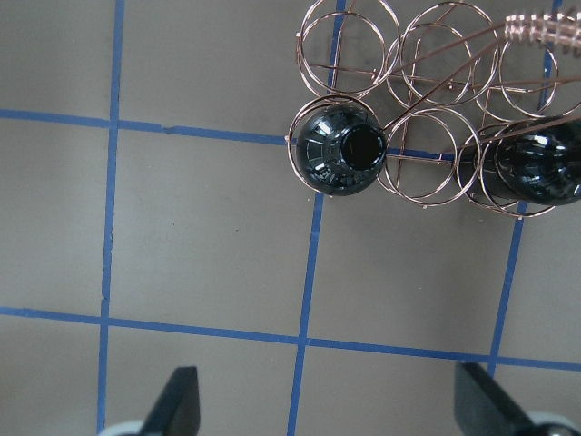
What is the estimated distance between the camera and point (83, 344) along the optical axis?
1.713 feet

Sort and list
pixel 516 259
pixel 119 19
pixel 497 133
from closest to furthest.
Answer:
pixel 497 133 → pixel 119 19 → pixel 516 259

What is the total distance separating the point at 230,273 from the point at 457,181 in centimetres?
28.7

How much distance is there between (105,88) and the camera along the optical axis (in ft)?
1.56

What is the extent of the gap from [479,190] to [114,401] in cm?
51.0

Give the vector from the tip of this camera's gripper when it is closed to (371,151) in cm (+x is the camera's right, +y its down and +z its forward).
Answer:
(3.1, -9.6, 7.3)

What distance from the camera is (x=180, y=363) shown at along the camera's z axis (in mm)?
525

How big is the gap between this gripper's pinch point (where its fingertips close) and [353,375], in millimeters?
398

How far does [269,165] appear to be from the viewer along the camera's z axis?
0.49 meters

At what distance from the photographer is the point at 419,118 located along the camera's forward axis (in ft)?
1.57

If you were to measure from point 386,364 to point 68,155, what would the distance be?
1.501 feet

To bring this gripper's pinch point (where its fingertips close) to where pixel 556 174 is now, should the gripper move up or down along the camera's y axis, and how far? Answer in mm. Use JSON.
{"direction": "up", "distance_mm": 91}

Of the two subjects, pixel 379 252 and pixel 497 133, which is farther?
pixel 379 252

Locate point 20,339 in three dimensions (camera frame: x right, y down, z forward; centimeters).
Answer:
(-34.5, 15.5, 52.2)

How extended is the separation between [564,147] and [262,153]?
0.30m

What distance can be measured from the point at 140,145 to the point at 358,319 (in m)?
0.33

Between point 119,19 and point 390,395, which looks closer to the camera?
point 119,19

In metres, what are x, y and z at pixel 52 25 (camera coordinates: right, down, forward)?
(-0.272, -0.212, 0.466)

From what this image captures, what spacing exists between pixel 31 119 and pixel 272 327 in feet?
1.23

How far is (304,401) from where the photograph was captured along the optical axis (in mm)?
532

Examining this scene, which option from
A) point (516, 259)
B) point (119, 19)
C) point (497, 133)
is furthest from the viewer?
point (516, 259)

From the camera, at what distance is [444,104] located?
0.48m

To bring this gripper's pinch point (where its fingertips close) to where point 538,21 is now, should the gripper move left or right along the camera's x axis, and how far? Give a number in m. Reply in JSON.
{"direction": "right", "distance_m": 0.085}

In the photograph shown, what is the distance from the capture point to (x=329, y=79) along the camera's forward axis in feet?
1.56

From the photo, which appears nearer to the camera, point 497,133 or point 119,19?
point 497,133

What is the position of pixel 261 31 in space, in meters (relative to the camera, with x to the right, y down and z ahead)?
(-0.038, -0.204, 0.466)

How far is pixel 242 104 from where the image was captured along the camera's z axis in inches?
18.82
